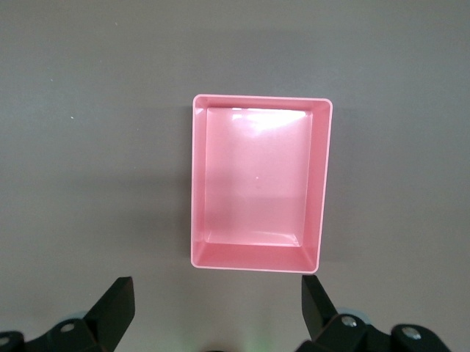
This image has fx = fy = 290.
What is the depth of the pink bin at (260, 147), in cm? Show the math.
True size ≈ 24.6 cm
Edge pixels: (192, 181), (324, 186)
Size in pixels = √((324 − 192)² + (186 − 181)²) = 132 px
Distance = focal length × true size / size in pixels = 290 × 24.6 / 132 = 54.0 cm
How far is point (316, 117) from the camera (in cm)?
56.3
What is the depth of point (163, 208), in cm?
62.8
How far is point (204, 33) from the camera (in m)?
0.568
